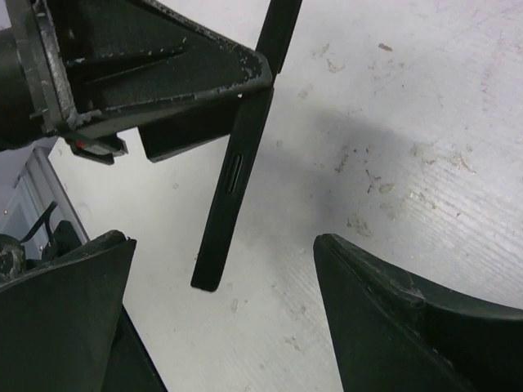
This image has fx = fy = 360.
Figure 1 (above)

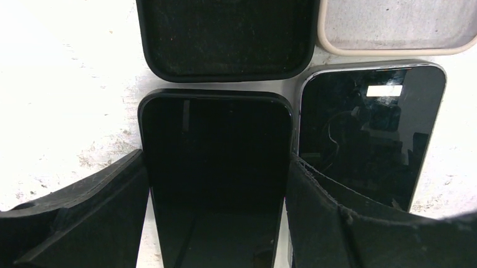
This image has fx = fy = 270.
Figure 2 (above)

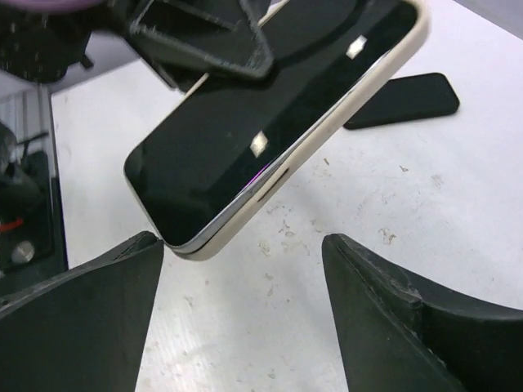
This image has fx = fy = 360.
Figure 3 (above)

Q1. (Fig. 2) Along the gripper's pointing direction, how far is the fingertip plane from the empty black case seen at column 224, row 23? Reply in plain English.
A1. Estimated 1.1 inches.

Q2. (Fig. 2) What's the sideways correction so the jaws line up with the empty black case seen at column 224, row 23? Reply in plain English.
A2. Close to 0.2 inches to the right.

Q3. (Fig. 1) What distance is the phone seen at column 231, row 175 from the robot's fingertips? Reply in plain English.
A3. roughly 1.1 inches

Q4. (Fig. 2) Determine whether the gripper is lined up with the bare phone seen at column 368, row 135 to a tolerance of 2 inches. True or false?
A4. False.

